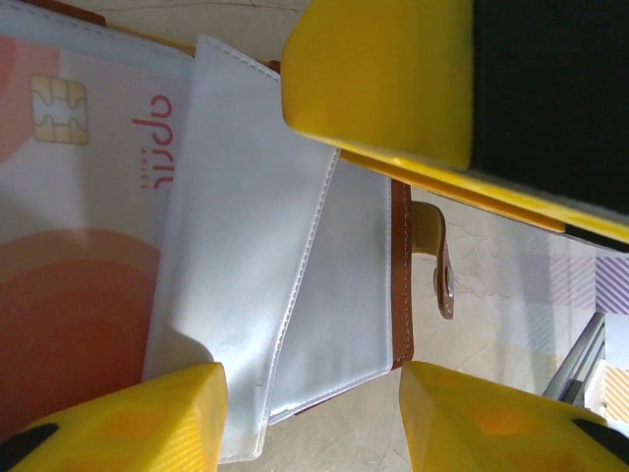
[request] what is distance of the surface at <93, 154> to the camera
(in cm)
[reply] 7.8 cm from the camera.
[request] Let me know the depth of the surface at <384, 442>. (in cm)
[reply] 16.7 cm.
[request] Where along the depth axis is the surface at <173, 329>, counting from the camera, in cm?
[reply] Roughly 8.8 cm.
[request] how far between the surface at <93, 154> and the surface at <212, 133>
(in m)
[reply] About 0.026 m, straight-line.
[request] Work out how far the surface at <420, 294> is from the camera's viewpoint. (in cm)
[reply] Looks like 18.6 cm.
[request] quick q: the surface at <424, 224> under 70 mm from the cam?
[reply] no
